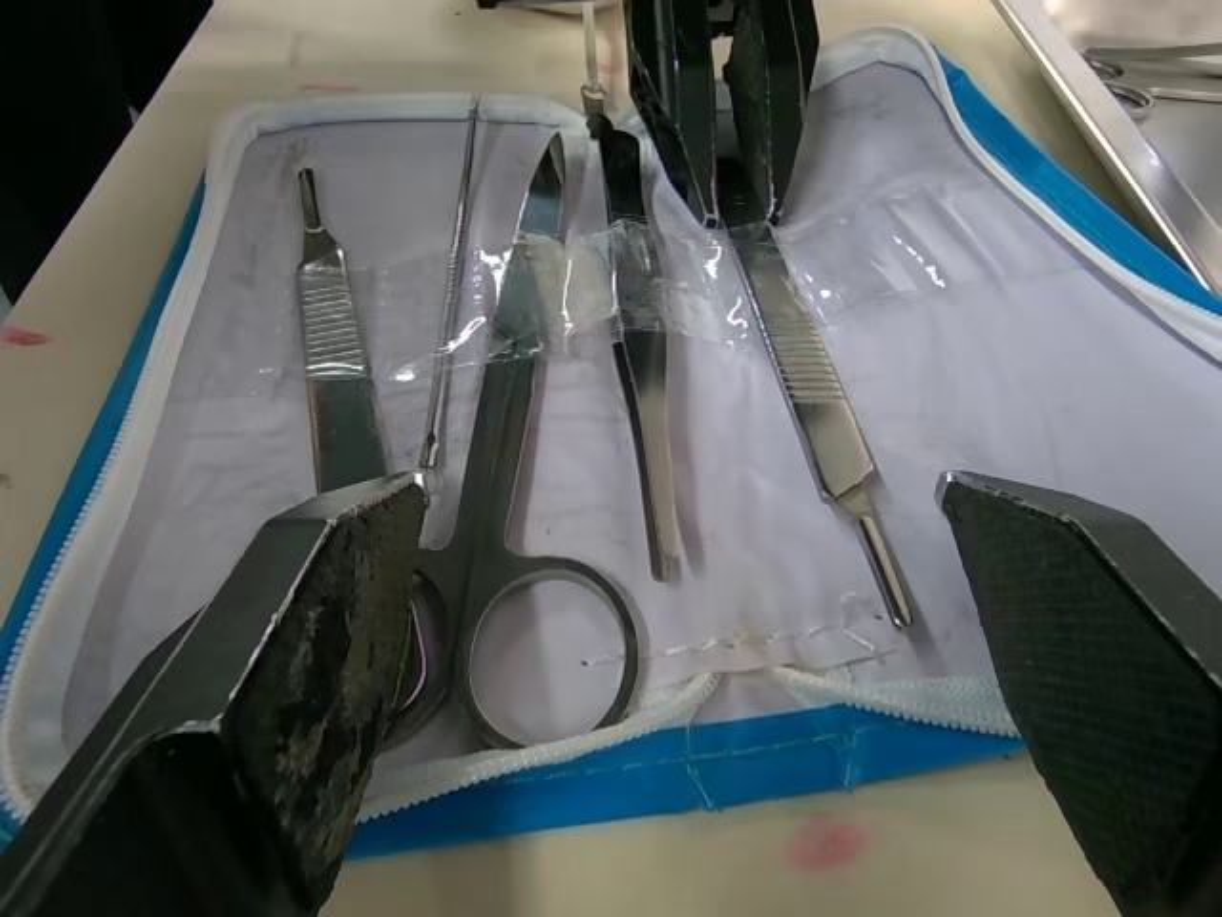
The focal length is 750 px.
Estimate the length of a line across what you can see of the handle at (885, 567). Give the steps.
Actual size ~ 1.6 cm
Opposite edges: (866, 516), (907, 625)
Apparent size = sqrt((907 - 866)**2 + (625 - 516)**2) = 116 px
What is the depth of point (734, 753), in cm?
8.5
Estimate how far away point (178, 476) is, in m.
0.10
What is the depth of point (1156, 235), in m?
0.14
